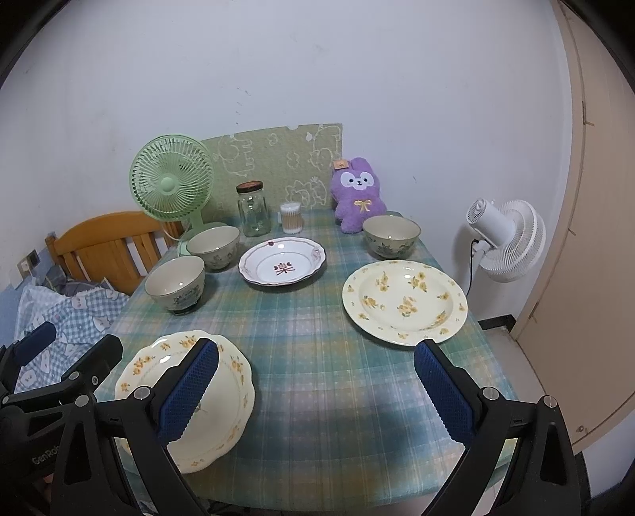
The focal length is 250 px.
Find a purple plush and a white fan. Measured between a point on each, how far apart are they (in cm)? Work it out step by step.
Purple plush: pixel (359, 196), depth ≈ 60.3 cm
White fan: pixel (504, 238), depth ≈ 58.4 cm
Offset across the image ≈ 47.5 cm
Depth offset = 60.3 - 58.4 = 1.9 cm
Total distance = sqrt(offset across the image^2 + depth offset^2) = sqrt(47.5^2 + 1.9^2) = 47.5 cm
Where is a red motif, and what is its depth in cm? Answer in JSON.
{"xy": [284, 268], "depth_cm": 50.5}
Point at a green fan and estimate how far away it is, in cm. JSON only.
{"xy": [171, 180], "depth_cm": 44.2}
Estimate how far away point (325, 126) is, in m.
0.608
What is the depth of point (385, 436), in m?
0.223
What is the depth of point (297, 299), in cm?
43.1
